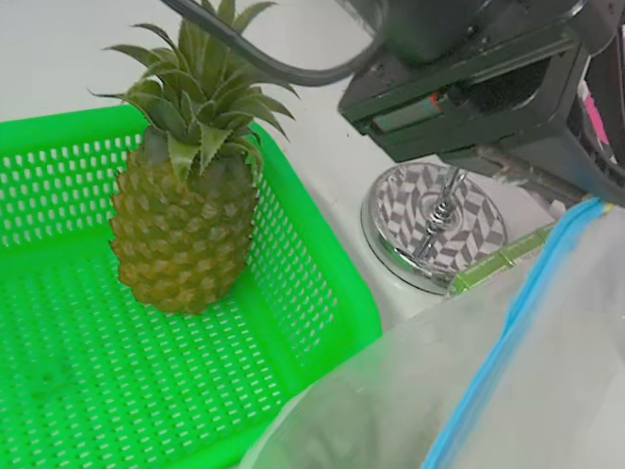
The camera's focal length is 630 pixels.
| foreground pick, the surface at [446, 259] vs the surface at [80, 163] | The surface at [80, 163]. |
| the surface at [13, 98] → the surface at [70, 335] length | 25.1cm. |
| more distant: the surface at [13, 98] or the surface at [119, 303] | The surface at [13, 98]. |
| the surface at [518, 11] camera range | 16.3cm. |
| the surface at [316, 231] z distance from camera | 42.5cm. |
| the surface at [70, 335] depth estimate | 45.7cm. |
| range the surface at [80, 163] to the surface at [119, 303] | 10.0cm. |
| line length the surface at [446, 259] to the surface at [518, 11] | 43.8cm. |
